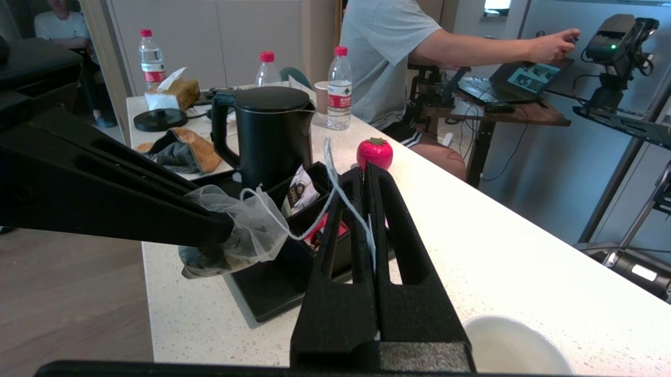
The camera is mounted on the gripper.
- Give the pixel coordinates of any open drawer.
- This photo doesn't show any open drawer.
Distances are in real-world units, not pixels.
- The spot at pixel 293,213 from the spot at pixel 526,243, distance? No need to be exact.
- Roughly 37 cm.
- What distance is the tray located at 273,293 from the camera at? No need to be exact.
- Roughly 44 cm.
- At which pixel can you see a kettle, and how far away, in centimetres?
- 269,138, 52 cm
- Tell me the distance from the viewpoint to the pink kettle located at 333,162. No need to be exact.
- I don't see the pink kettle anywhere in the frame.
